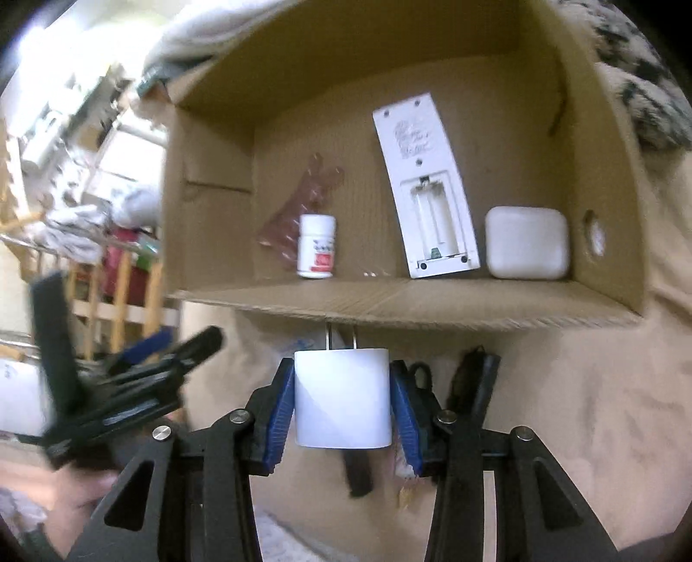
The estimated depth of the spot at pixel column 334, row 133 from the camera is 19.1 cm.
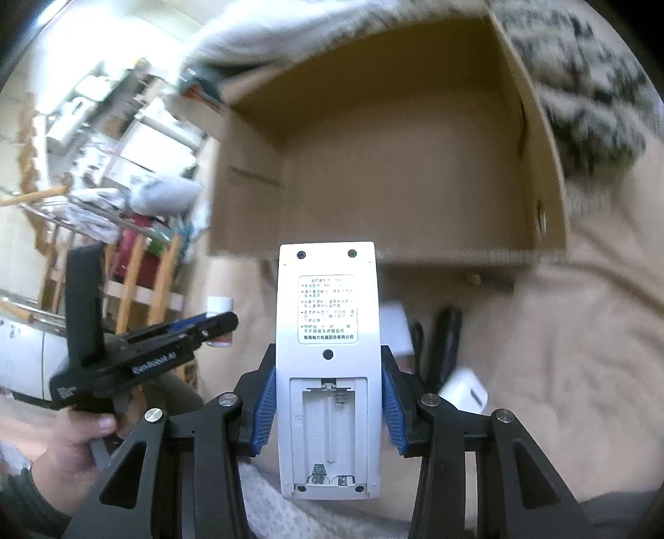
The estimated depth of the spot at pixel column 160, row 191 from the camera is 148.1 cm.
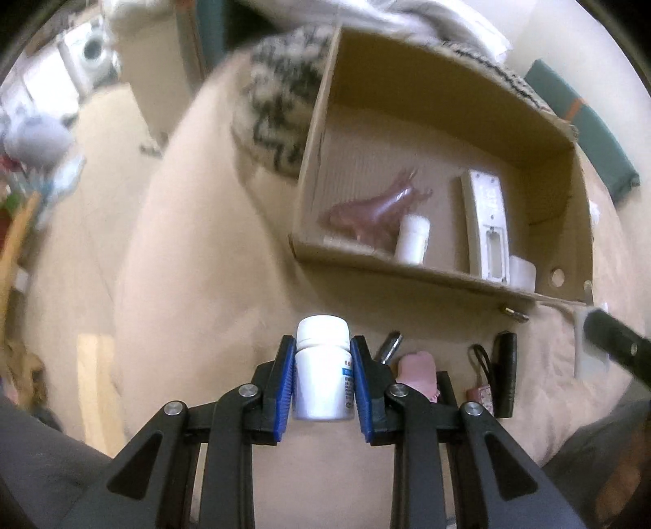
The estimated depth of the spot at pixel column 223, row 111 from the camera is 25.5 cm.
